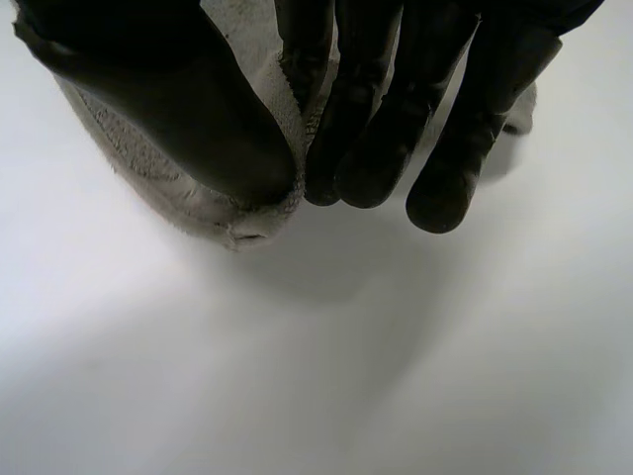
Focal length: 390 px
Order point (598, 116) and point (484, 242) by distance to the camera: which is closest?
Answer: Point (484, 242)
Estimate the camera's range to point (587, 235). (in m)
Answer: 0.238m
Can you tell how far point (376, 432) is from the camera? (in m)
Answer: 0.167m
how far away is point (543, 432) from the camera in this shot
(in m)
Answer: 0.176m
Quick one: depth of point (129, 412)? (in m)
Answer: 0.157m
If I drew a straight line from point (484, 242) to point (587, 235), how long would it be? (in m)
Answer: 0.073m
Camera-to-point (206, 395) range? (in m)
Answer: 0.164m
